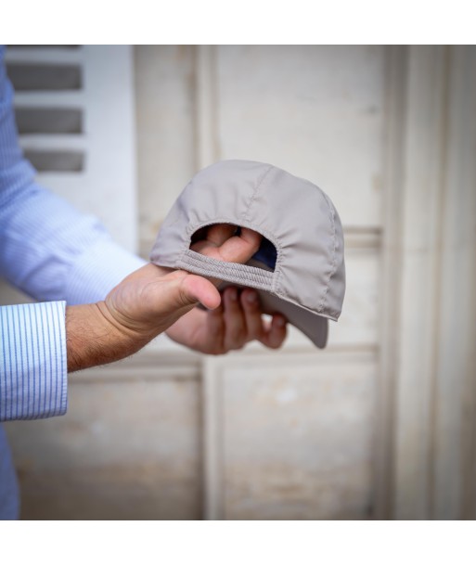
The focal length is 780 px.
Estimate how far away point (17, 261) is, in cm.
95.1
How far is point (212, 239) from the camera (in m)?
0.75
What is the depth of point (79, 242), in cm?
93.7
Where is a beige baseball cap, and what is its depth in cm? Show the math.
Location: (284, 246)
Edges: (186, 188), (343, 292)
Span in pixels = sqrt((343 - 186)^2 + (292 - 188)^2) = 188 px
Real span: about 17.5 cm
Depth = focal length * real span / span in pixels = 780 * 17.5 / 188 = 72.6 cm
